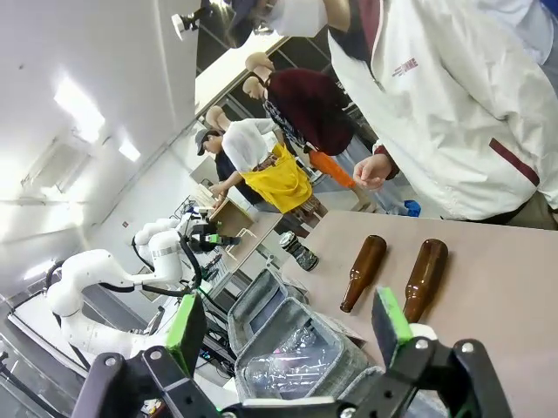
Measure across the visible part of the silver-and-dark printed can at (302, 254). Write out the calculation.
Physical span: about 14.2 cm
Edge pixels: (282, 234), (314, 267)
Span in pixels = sqrt((314 - 282)^2 + (267 - 234)^2) = 46 px
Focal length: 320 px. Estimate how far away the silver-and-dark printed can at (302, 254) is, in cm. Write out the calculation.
Depth = focal length * physical span / span in pixels = 320 * 14.2 / 46 = 98.8 cm
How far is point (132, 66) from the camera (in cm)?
248.5
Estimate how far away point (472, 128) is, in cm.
46.2
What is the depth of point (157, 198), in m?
5.378
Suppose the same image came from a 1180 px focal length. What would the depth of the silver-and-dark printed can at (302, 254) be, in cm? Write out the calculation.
Depth = focal length * physical span / span in pixels = 1180 * 14.2 / 46 = 364.3 cm
